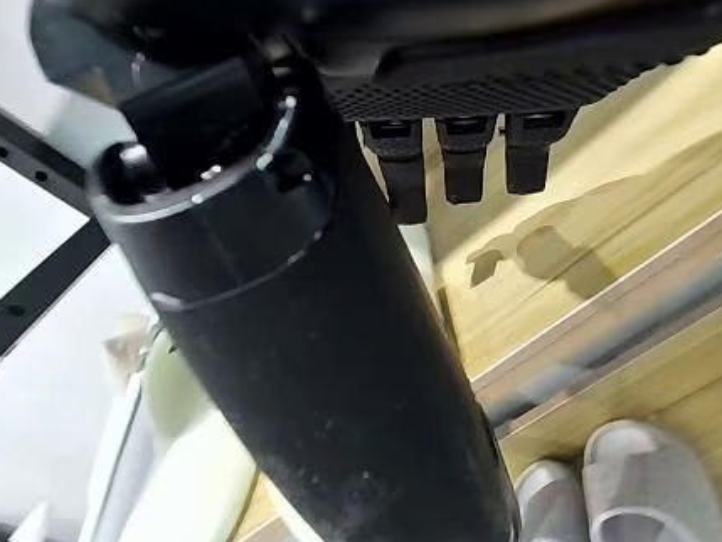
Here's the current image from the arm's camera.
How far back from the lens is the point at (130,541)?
29.3 centimetres.
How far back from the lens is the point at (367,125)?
10.6 centimetres.
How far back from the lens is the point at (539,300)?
17.9 centimetres.
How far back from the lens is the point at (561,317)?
16.8 centimetres.
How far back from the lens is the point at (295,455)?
6.8 centimetres.
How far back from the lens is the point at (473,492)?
7.9 centimetres.
